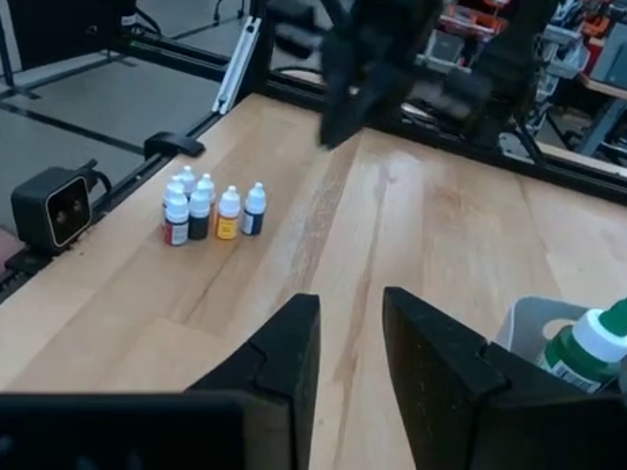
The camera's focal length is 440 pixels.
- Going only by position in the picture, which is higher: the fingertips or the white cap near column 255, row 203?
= the white cap near column 255, row 203
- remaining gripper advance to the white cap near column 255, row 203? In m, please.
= 0.269
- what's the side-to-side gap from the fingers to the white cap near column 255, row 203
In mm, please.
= left 58
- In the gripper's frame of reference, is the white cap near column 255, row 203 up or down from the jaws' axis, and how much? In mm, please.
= down 59
